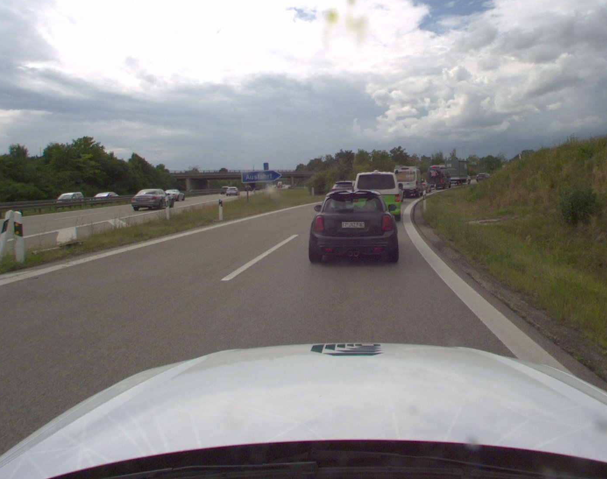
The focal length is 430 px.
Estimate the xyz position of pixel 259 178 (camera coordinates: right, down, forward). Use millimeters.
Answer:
(-3680, -5323, 37112)

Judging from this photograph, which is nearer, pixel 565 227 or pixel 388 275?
pixel 388 275

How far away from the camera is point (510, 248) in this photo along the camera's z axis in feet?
30.5

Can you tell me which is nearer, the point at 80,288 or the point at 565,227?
the point at 80,288

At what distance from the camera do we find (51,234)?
1531 cm

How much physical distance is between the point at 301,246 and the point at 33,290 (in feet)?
17.9

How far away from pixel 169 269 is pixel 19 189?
6331 centimetres

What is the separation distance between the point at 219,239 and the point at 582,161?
14.1 meters

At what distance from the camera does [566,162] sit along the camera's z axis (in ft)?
55.8

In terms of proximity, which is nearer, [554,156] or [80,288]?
[80,288]

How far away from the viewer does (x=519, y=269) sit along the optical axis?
730 centimetres

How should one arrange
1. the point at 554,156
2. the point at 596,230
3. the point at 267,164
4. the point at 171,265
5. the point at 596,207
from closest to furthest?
the point at 171,265 < the point at 596,230 < the point at 596,207 < the point at 554,156 < the point at 267,164

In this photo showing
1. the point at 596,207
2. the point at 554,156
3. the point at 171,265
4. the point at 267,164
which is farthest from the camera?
the point at 267,164

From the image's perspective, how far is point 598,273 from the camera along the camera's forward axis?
25.7 feet

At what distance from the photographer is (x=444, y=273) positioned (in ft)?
23.0

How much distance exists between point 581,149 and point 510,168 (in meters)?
14.3

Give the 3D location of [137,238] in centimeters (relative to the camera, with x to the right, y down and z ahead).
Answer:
(-461, -9, 1258)

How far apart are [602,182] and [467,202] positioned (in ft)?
46.4

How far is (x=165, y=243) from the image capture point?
11.9 metres

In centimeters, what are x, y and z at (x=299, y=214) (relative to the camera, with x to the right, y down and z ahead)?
(-13, -123, 2061)

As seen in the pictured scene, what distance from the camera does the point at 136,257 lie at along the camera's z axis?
9593 millimetres

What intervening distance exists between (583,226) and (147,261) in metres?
10.9

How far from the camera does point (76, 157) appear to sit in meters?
81.5
